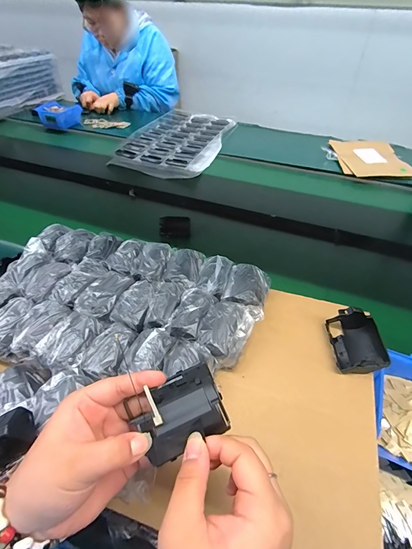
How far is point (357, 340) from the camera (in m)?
0.34
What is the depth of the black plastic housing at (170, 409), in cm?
22.2
